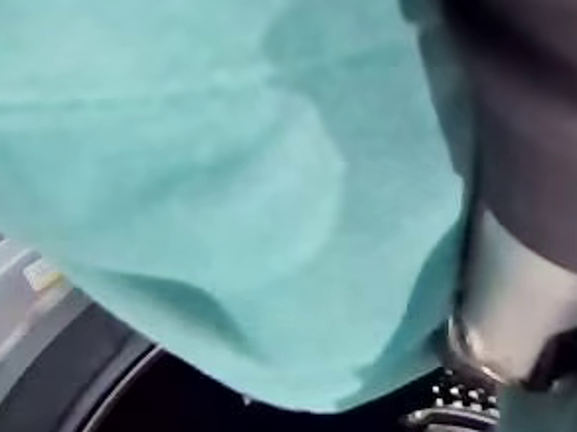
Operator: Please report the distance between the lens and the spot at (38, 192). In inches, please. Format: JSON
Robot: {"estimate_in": 3.3}
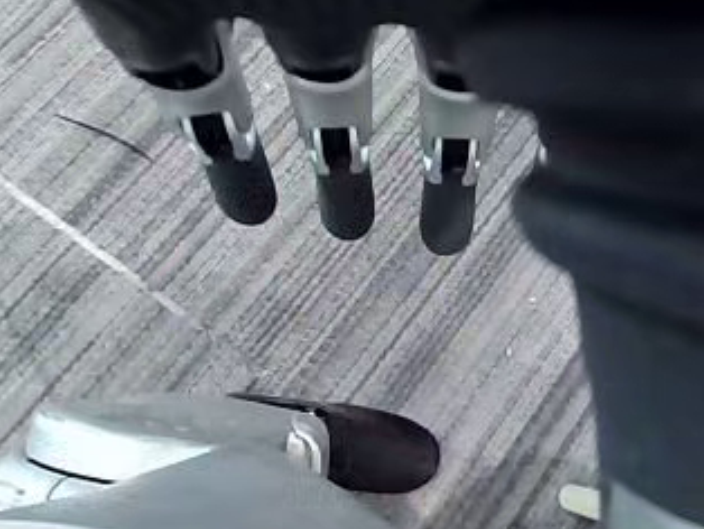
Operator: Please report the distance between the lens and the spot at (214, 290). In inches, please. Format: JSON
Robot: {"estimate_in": 24.4}
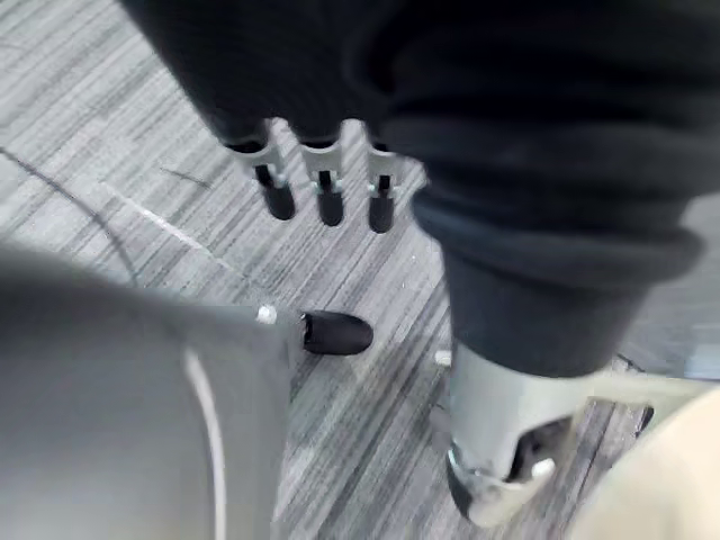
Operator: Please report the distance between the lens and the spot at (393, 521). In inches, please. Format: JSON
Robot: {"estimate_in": 21.0}
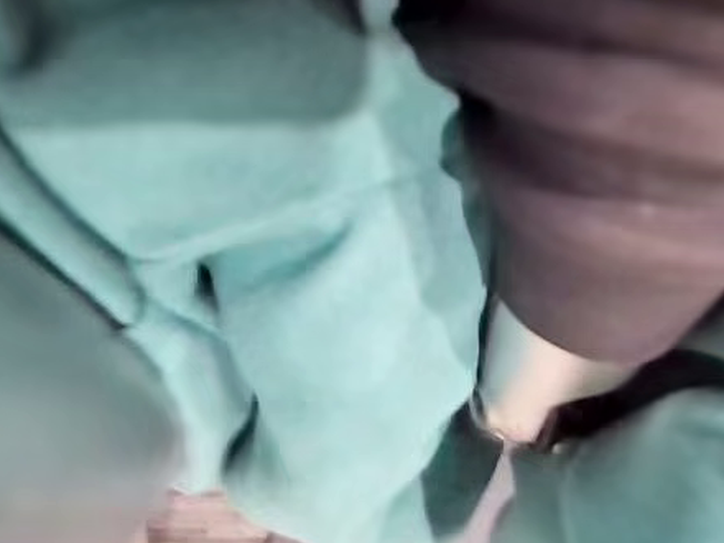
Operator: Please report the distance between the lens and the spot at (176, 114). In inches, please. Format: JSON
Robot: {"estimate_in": 3.0}
